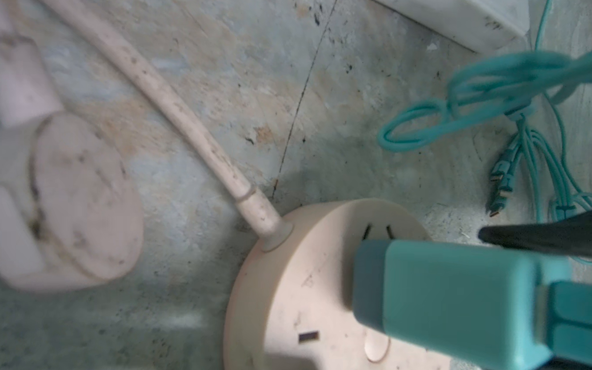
Estimate the distance from the camera to the round pink socket near [325, 339]. -> 0.093 m
camera to the spot at [251, 271] distance pls -> 0.101 m
camera-to-spot at [494, 131] minus camera-to-spot at [562, 259]? -> 0.172 m
How far away does the spot at [446, 215] sit from the point where this was shot? -> 0.195 m
Is the spot at [462, 347] in excess of 0.1 m from the lens? Return a boolean. -> false
Estimate the distance from the camera to the spot at [522, 325]. -> 0.062 m
